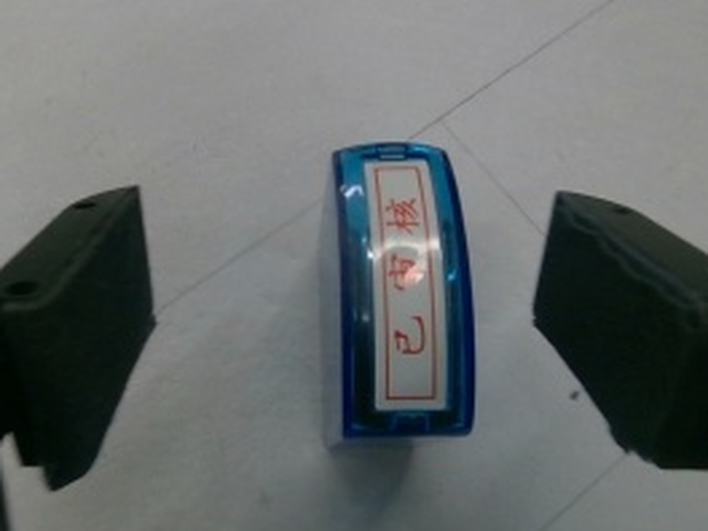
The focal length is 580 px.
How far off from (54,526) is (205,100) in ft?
0.363

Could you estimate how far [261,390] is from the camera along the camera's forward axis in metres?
0.134

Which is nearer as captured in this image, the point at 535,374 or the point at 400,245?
the point at 400,245

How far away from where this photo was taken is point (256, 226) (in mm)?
146

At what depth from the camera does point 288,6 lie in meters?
0.167

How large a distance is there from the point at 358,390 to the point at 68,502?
0.081m

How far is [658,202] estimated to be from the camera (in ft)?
0.514

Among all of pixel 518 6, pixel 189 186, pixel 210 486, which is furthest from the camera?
pixel 518 6

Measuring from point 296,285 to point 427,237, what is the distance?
0.061 meters

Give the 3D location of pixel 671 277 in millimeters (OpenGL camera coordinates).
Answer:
(42, -2, -80)

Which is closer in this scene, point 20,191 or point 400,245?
point 400,245

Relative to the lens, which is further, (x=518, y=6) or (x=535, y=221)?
(x=518, y=6)

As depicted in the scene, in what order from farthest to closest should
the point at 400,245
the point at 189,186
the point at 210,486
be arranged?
1. the point at 189,186
2. the point at 210,486
3. the point at 400,245

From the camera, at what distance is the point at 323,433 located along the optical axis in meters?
0.132

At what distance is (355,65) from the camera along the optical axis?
163 mm

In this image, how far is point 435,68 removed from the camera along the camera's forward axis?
164 millimetres

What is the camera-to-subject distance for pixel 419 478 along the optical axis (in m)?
0.131

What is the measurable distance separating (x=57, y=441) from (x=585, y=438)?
0.370 feet

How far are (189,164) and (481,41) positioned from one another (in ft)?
0.290

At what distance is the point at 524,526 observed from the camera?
0.129 metres

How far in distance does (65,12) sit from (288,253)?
97 mm

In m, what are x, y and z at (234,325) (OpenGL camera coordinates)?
(-0.029, -0.014, -0.138)

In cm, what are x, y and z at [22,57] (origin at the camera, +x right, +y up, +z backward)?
(-9.2, 5.8, -15.5)
